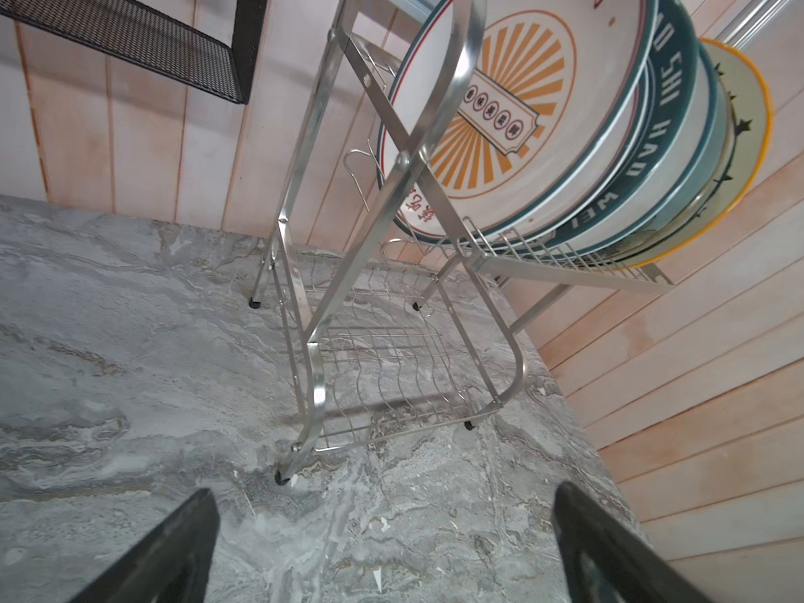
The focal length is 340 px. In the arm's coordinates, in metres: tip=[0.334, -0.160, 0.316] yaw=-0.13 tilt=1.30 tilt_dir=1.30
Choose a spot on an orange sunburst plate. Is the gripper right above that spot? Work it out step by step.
Orange sunburst plate: pixel (512, 105)
Going straight down, the gripper lands: below the image
Error right in the image ≈ 0.069 m
Error up in the image ≈ 0.238 m
Image right, in the arm's axes = (cos(yaw), sin(yaw)) = (cos(-0.13), sin(-0.13)) = (0.992, -0.130)
Image up, in the arm's axes = (-sin(yaw), cos(yaw)) = (0.130, 0.992)
Move = error right * image right + error up * image up = 0.069 * (0.992, -0.130) + 0.238 * (0.130, 0.992) = (0.099, 0.227) m
Target = tip + move = (0.334, -0.160) + (0.099, 0.227) = (0.433, 0.067) m
Length of the move = sqrt(0.099^2 + 0.227^2) = 0.248 m
Lined up (within 0.02 m)? 0.248 >= 0.02, so no
